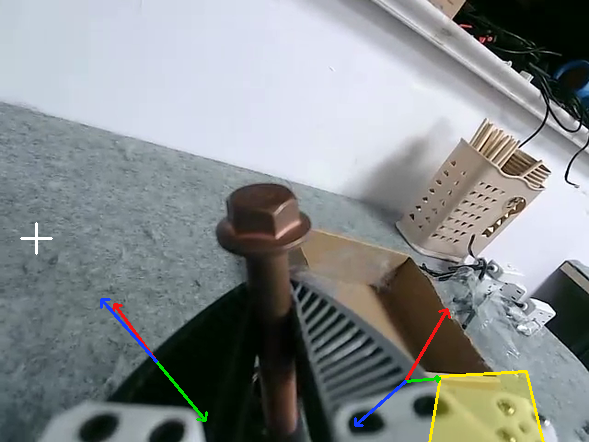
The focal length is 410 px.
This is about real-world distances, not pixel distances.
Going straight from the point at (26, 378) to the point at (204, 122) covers 322mm.
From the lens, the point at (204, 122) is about 461mm away.
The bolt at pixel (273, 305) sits 103mm from the camera.
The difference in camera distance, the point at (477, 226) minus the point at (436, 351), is 208mm.
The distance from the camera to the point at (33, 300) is 232mm.
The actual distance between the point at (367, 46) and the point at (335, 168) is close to 163mm.
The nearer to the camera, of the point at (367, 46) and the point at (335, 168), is the point at (367, 46).
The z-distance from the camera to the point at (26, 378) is 198mm.
